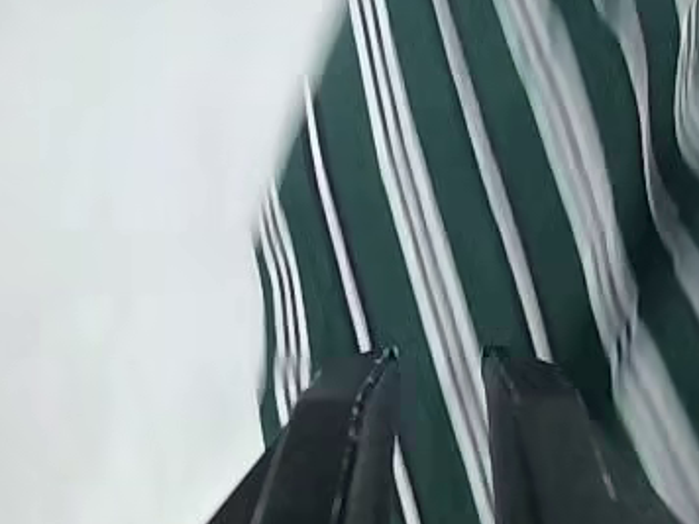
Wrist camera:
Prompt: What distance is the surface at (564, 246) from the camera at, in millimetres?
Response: 140 millimetres.

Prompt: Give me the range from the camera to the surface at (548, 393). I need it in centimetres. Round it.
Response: 7 centimetres.

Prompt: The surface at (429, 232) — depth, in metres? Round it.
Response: 0.16 metres.

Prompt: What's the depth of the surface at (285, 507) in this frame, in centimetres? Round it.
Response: 6 centimetres.

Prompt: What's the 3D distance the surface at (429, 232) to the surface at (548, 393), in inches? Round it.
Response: 4 inches.

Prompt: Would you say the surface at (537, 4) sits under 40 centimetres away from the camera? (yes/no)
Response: Yes.

